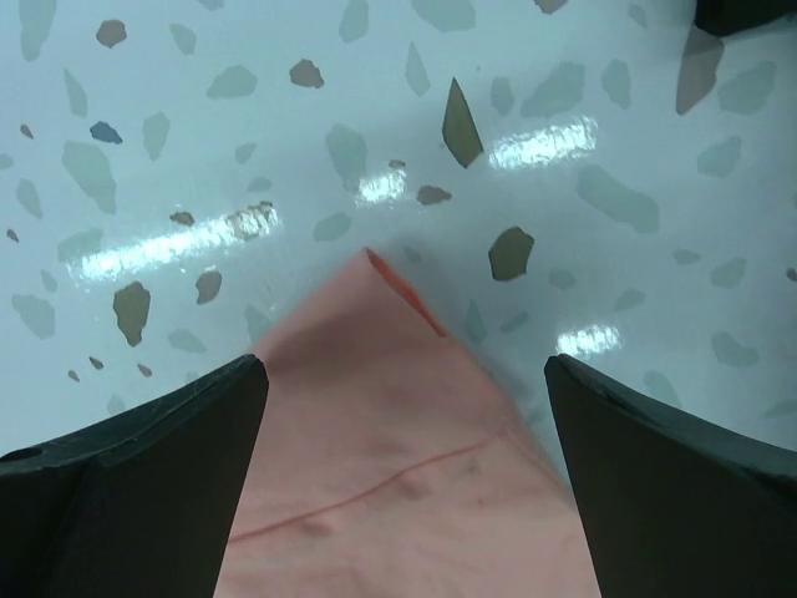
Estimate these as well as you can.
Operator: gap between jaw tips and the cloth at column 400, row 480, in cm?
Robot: 6.5
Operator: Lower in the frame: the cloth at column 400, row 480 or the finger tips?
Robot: the cloth at column 400, row 480
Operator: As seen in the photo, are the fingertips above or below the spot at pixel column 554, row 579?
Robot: above
